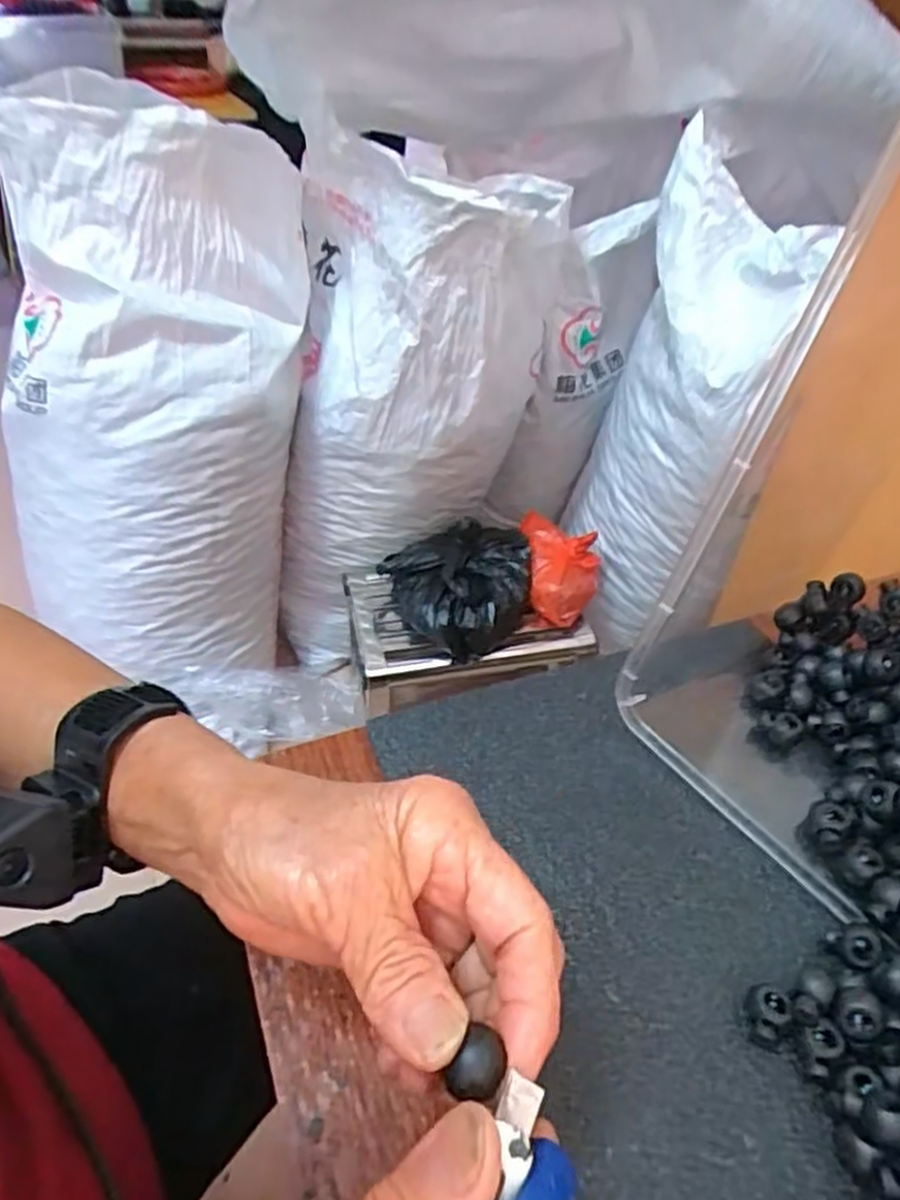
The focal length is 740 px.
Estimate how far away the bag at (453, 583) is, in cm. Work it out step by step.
Edge pixels: (394, 610), (529, 544)
Actual span ≈ 18.6 cm
Span in the image = √((529 − 394)² + (610 − 544)²) = 150 px
Distance from the camera = focal length × actual span ÷ span in the image = 740 × 18.6 ÷ 150 = 91.8 cm
